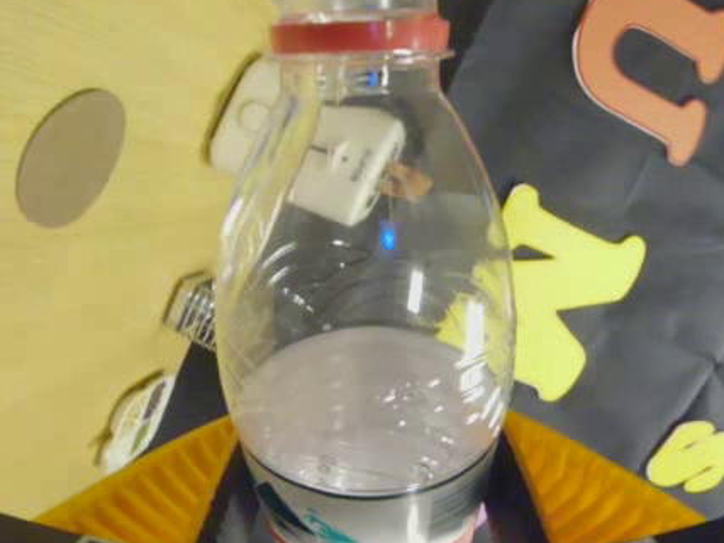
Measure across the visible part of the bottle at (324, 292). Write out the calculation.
Actual size ≈ 5.6 cm
Edge pixels: (215, 295), (510, 288)
Size in the image = √((510 − 215)² + (295 − 288)²) = 295 px
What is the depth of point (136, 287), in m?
0.546
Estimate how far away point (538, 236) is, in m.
0.859
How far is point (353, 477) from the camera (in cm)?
9.8
